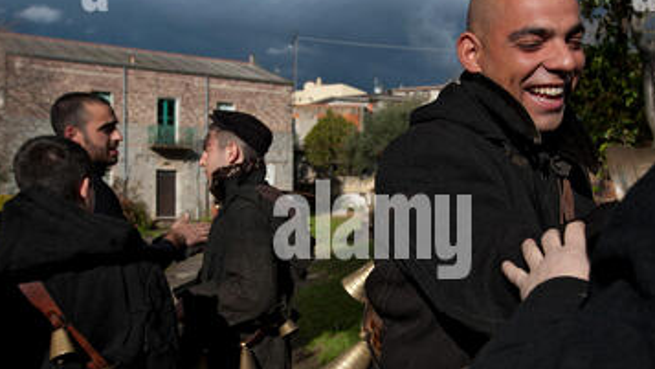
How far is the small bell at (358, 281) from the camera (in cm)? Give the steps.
Opposite edges: (369, 260), (357, 301)
Physical size ≈ 15.9 cm
Size in the image = √((369 - 357)² + (301 - 260)²) = 43 px
Focal length ≈ 640 px
Depth = focal length · physical size / size in the image = 640 · 15.9 / 43 = 236.7 cm
